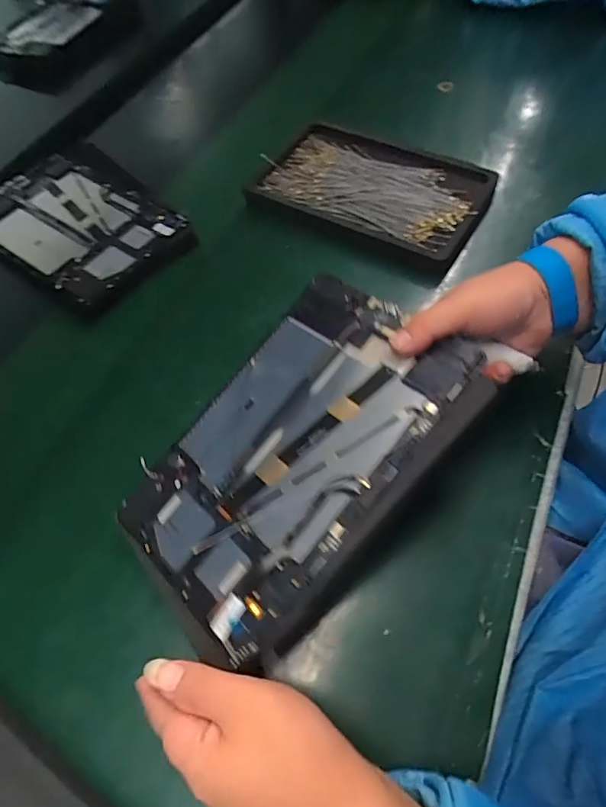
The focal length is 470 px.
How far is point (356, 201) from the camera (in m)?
0.50
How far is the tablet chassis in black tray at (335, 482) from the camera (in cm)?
31.9
